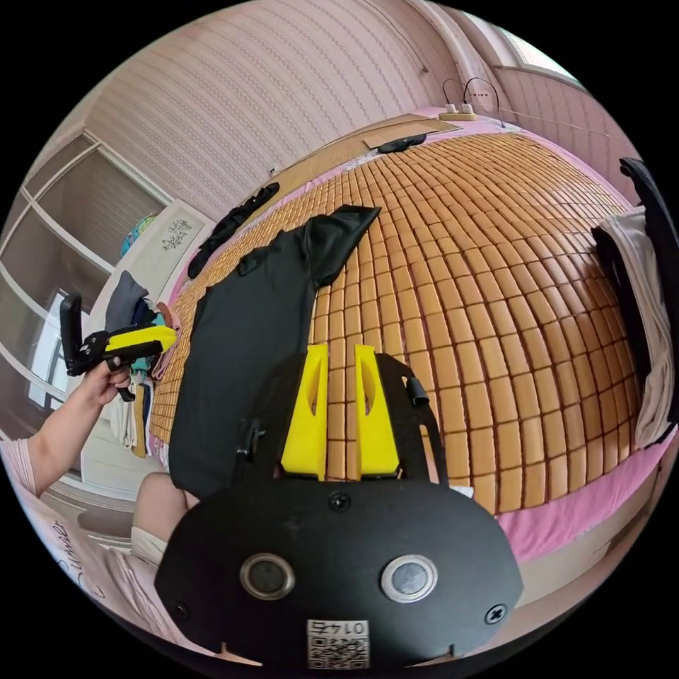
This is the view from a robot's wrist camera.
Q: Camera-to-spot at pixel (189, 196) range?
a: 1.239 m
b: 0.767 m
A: a
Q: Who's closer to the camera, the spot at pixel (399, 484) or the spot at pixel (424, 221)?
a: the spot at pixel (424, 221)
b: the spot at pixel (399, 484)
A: b
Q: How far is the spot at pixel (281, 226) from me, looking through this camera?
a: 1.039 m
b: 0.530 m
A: b
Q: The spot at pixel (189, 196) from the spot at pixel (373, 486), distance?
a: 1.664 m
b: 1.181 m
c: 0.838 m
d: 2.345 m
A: d
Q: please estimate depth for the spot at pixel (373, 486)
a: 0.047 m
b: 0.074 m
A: a
